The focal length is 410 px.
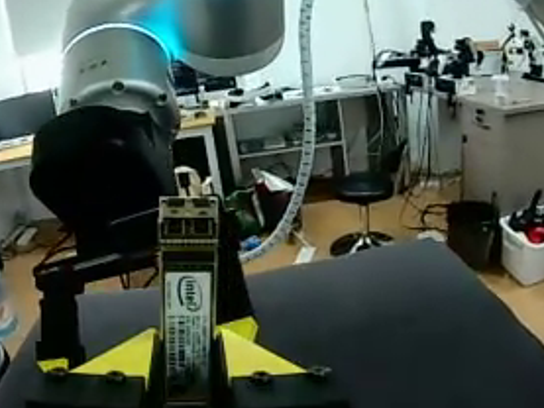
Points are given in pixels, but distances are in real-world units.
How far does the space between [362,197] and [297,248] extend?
53.6 centimetres

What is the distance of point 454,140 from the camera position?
245.6cm

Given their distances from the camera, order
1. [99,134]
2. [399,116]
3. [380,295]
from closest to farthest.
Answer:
[99,134], [380,295], [399,116]

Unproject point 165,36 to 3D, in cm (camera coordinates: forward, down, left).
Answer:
(31.7, -14.1, 8.5)

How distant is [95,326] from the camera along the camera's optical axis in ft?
1.84

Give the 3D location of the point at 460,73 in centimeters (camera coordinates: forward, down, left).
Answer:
(193.2, -64.6, -101.5)

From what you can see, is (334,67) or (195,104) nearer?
(195,104)

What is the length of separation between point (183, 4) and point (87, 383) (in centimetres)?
28.3

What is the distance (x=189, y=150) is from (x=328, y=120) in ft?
3.27

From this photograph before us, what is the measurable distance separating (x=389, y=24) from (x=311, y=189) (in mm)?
1372

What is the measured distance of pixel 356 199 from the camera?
1.98m

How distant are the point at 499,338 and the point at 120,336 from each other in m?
0.51

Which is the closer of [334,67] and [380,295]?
[380,295]

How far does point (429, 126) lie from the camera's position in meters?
2.56

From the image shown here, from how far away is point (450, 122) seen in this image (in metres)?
2.40

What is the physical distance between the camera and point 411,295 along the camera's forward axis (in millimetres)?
560

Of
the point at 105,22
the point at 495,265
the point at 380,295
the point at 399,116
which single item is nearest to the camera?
the point at 105,22

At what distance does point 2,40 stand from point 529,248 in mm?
3657

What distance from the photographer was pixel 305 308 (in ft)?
1.87

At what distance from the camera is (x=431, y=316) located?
51.0 cm

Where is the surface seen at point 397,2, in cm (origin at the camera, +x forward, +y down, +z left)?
(271.5, -144.4, -99.6)

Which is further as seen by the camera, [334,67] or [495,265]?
[334,67]

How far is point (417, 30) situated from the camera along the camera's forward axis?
278.5cm
